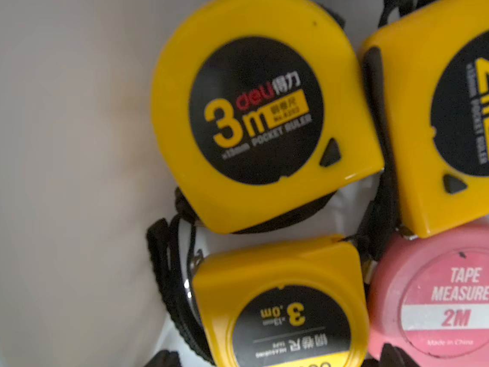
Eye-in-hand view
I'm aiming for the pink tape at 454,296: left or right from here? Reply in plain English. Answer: From the hand's current position, the pink tape at 454,296 is to the right.
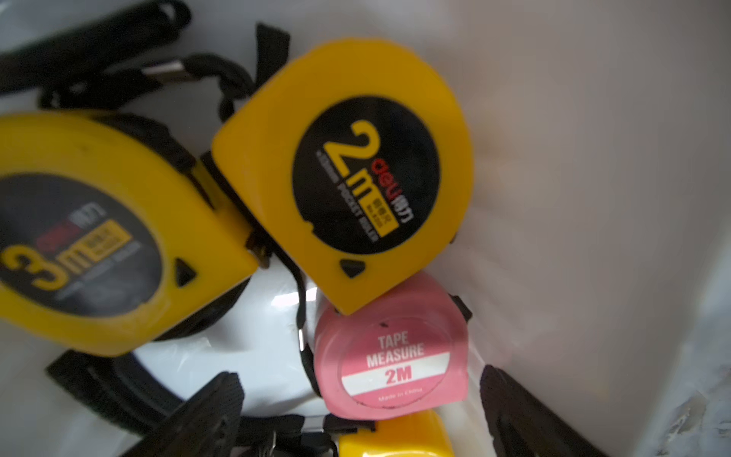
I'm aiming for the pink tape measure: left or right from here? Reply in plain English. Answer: From the hand's current position, the pink tape measure is to the right.
